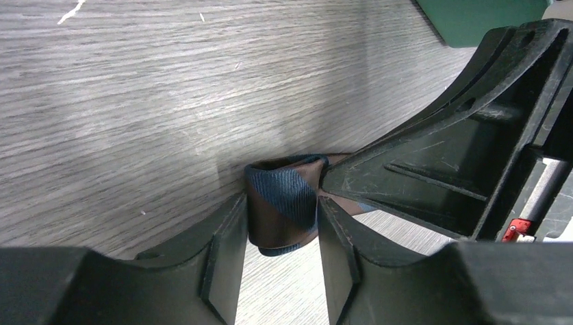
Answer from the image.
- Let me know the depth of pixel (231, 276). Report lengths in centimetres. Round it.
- Roughly 10 cm.
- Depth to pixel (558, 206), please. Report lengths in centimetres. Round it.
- It's about 12 cm away.
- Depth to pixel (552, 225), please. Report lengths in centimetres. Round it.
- 12 cm from the camera.
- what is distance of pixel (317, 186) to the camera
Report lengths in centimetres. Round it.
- It's about 15 cm away.
